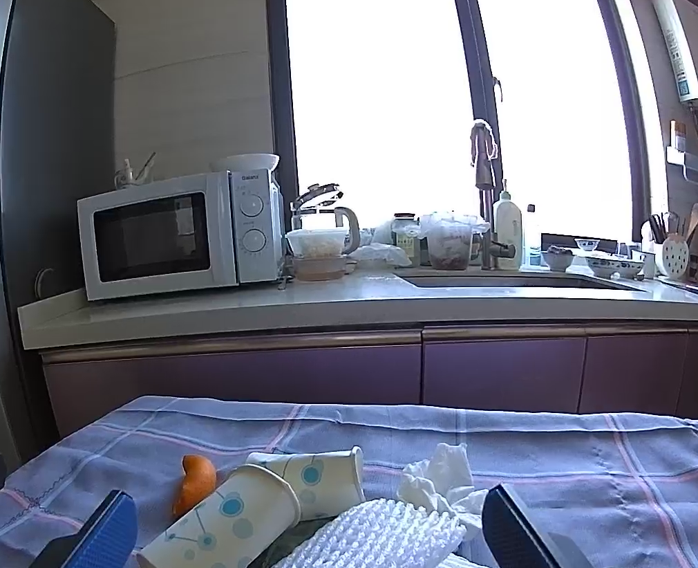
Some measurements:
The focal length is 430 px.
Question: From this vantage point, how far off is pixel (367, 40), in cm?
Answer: 132.9 centimetres

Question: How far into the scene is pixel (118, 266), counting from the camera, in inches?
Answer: 34.5 inches

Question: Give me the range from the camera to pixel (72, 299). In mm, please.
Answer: 847 millimetres

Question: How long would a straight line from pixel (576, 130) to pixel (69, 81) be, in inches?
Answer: 66.5 inches

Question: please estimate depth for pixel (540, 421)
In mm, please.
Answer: 387 millimetres

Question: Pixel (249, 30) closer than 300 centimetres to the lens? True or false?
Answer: true

